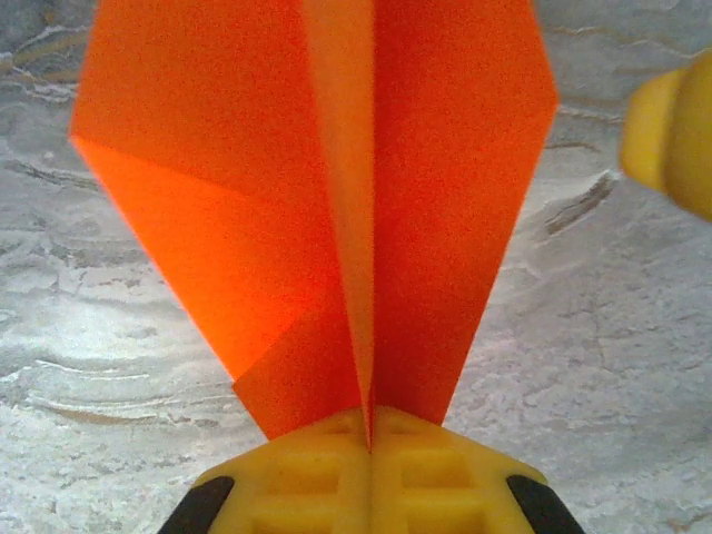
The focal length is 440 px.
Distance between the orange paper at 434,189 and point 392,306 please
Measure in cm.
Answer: 2.3 centimeters
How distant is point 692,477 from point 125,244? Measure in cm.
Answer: 18.5 centimeters
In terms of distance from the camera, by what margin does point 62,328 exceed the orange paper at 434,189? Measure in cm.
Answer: 2.7 centimeters
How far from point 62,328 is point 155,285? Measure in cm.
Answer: 2.3 centimeters
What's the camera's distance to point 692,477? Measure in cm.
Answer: 14.3 centimeters
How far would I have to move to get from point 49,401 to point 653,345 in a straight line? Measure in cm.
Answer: 16.6 centimeters
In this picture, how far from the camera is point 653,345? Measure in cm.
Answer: 13.2 centimeters
